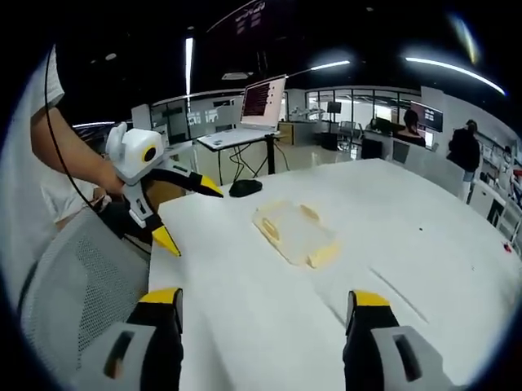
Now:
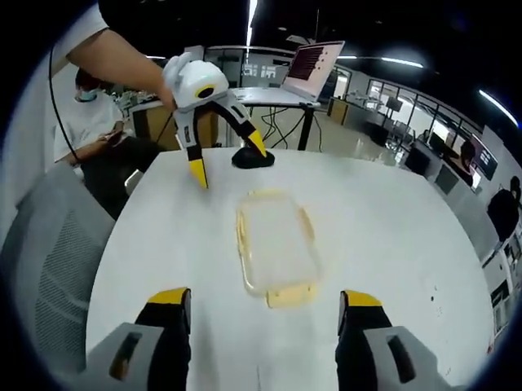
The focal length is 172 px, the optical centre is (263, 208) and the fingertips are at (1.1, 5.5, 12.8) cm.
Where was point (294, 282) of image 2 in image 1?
[320, 247]
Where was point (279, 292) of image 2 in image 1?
[316, 254]
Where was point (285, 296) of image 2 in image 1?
[320, 256]
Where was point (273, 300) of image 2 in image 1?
[315, 261]
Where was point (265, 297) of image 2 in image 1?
[306, 263]
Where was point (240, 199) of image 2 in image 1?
[252, 215]
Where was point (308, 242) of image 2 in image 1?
[315, 222]
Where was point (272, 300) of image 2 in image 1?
[315, 261]
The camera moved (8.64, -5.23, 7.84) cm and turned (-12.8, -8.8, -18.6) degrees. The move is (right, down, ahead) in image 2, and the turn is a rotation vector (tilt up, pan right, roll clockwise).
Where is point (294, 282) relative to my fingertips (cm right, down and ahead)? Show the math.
In image 1: (320, 247)
Lens distortion: small
Corrected for the turn = (320, 247) rotated by (12.8, 8.8, 18.6) degrees = (338, 230)
Disparity in y = 230 - 282 = -52 px
Pixels from centre = 230 - 208 = 22 px
Depth = (focal length × move down - pixels from centre × move ahead) / disparity = (172 × (-5.23) - 22 × 7.84) / (-52) = (-899.56 - 172.48) / (-52) = -1072.04 / (-52) = 20.6 cm
Right of the camera ≈ 4.1 cm
Down from the camera ≈ 9.7 cm
Offset = (right, down, depth) - fingertips = (4.1, 9.7, 20.6) - (1.1, 5.5, 12.8) = (3.0, 4.2, 7.8) cm
Would closing now pinch that exact spot? no
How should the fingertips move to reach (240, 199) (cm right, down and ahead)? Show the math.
In image 1: (252, 215)
Lens distortion: small
Corrected for the turn = (252, 215) rotated by (12.8, 8.8, 18.6) degrees = (283, 177)
Disparity in x = 283 - 240 = 43 px
Pixels from centre = 283 - 263 = 20 px
Depth = (focal length × move right - pixels from centre × move ahead) / disparity = (172 × 8.64 - 20 × 7.84) / 43 = (1486.08 - 156.8) / 43 = 1329.28 / 43 = 30.9 cm
Right of the camera = (x - centre x) × depth / focal length = (240 - 263) × 30.9 / 172 = -4.1 cm
Down from the camera = (y - centre y) × depth / focal length = (199 - 208) × 30.9 / 172 = -1.6 cm
Offset = (right, down, depth) - fingertips = (-4.1, -1.6, 30.9) - (1.1, 5.5, 12.8) = (-5.2, -7.1, 18.1) cm
Would closing now pinch that exact spot? no
